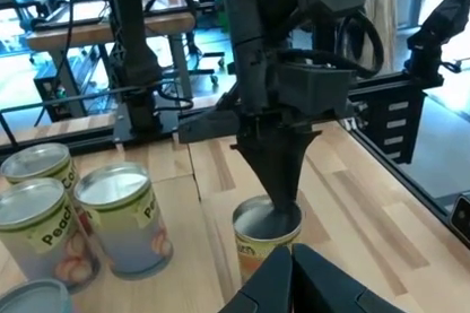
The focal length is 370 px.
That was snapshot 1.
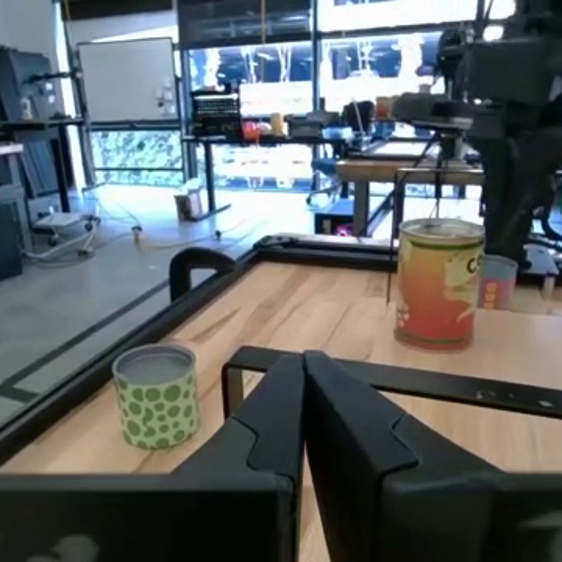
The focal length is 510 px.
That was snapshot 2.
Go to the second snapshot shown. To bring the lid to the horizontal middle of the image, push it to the right.
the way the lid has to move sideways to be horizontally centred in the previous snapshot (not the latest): right.
